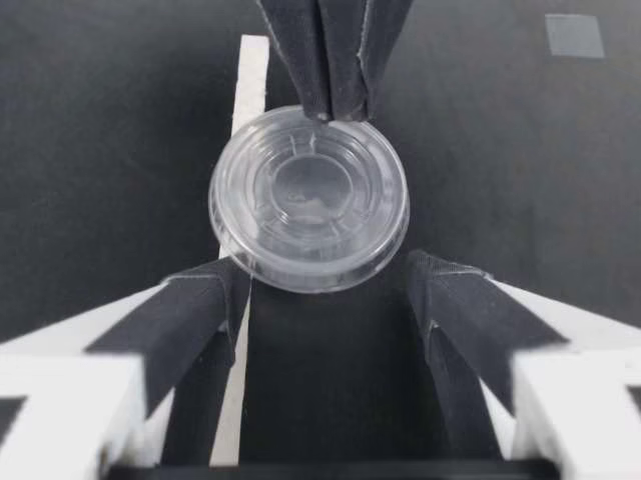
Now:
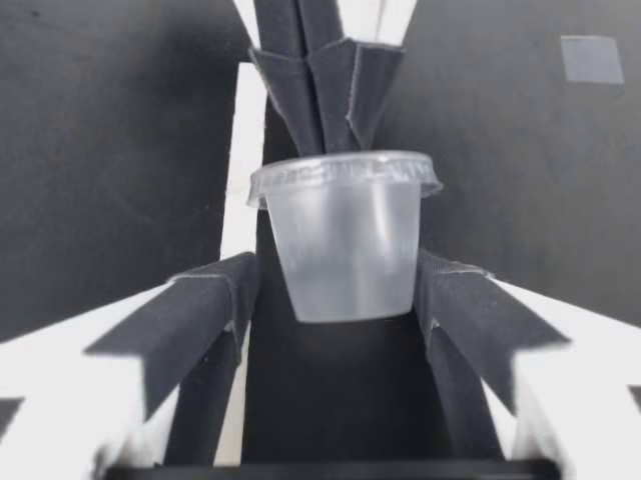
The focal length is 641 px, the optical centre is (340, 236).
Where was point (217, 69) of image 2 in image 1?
[221, 41]
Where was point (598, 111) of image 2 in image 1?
[581, 82]
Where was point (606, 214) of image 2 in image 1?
[589, 175]
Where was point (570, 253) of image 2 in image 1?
[555, 210]
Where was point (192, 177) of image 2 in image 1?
[197, 138]
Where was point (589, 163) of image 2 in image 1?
[573, 129]
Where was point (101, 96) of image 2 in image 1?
[111, 65]
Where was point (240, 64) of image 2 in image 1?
[242, 38]
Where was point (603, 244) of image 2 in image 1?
[586, 202]
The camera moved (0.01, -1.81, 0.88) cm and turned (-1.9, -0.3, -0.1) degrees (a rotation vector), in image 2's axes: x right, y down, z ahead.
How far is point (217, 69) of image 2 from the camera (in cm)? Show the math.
Same point in image 1: (221, 41)
Lens distortion: small
With the camera's turn undone = (221, 41) rotated by (1.9, 0.3, 0.1) degrees = (224, 18)
Disparity in y = 18 - 69 = -51 px
Pixels from centre = 18 - 236 = -218 px
Depth = (focal length × move down - pixels from centre × move ahead) / disparity = (641 × (-1.81) - (-218) × 0.88) / (-51) = (-1160.21 - (-191.84)) / (-51) = -968.37 / (-51) = 19.0 cm
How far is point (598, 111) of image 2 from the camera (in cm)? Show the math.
Same point in image 1: (581, 82)
Lens distortion: small
With the camera's turn undone = (581, 82) rotated by (1.9, 0.3, 0.1) degrees = (587, 59)
Disparity in y = 59 - 111 = -52 px
Pixels from centre = 59 - 236 = -177 px
Depth = (focal length × move down - pixels from centre × move ahead) / disparity = (641 × (-1.81) - (-177) × 0.88) / (-52) = (-1160.21 - (-155.76)) / (-52) = -1004.45 / (-52) = 19.3 cm
